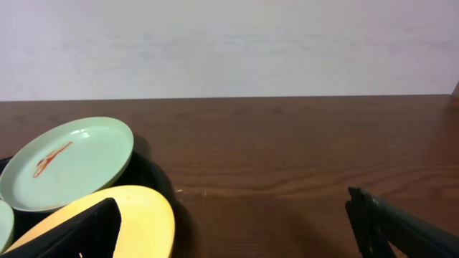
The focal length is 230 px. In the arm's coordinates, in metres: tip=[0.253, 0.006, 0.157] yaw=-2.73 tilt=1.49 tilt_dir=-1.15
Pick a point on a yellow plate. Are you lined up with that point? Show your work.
Yellow plate: at (140, 211)
Spot straight below the gripper: below the image
Error right in the image ≈ -0.106 m
Error up in the image ≈ 0.118 m
Image right, in the arm's axes = (cos(yaw), sin(yaw)) = (cos(-2.73), sin(-2.73)) = (-0.916, -0.400)
Image up, in the arm's axes = (-sin(yaw), cos(yaw)) = (0.400, -0.916)
Move = error right * image right + error up * image up = -0.106 * (-0.916, -0.400) + 0.118 * (0.400, -0.916) = (0.144, -0.066) m
Goal = tip + move = (0.253, 0.006) + (0.144, -0.066) = (0.397, -0.060) m
Length of the move = sqrt(0.144^2 + (-0.066)^2) = 0.158 m
Lined up (within 0.02 m)? 0.158 >= 0.02, so no
